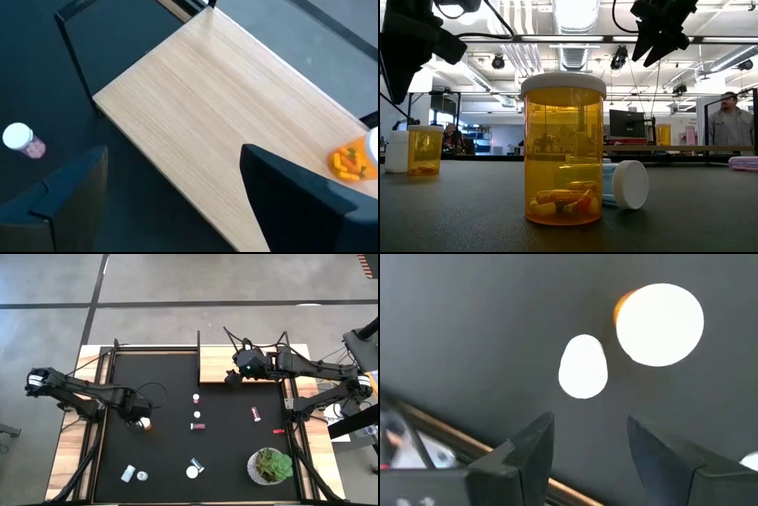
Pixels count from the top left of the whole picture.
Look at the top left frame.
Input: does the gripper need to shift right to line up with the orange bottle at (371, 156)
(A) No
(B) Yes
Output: B
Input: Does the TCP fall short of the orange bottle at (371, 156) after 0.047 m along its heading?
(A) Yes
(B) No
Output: A
